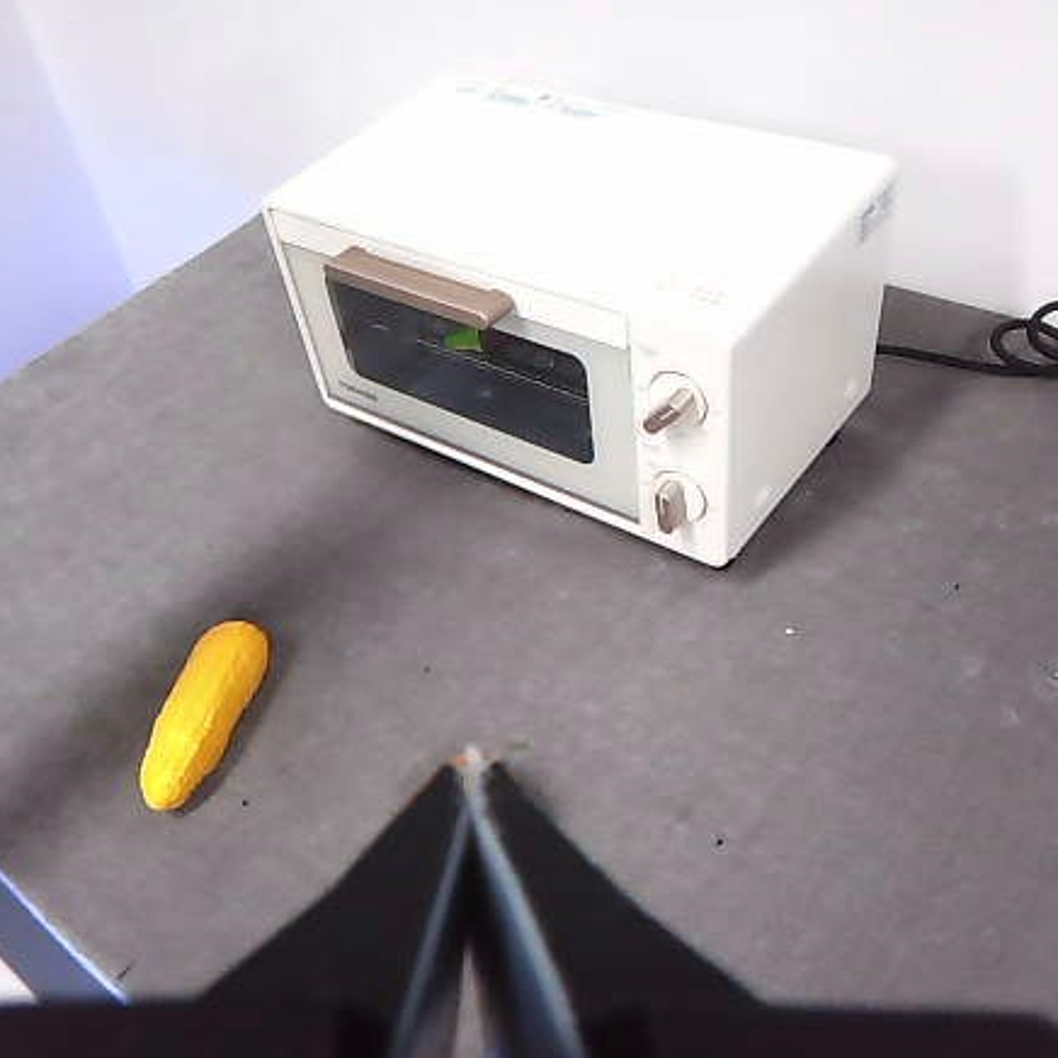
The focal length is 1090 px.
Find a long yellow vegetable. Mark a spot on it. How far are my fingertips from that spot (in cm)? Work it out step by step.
Where the fingertips would meet: pixel (474, 790), depth ≈ 13.4 cm
Long yellow vegetable: pixel (207, 709), depth ≈ 66.3 cm
Forward = object depth - fingertip depth = 66.3 - 13.4 = 52.9 cm
Right of the fingertips ≈ -16.2 cm
Down from the fingertips ≈ 5.3 cm
Total distance = √(forward² + right² + down²) = √(52.9² + (-16.2)² + 5.3²) = 55.6 cm
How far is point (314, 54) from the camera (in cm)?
113.7
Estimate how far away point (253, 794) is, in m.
0.659
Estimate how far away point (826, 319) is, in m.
0.661
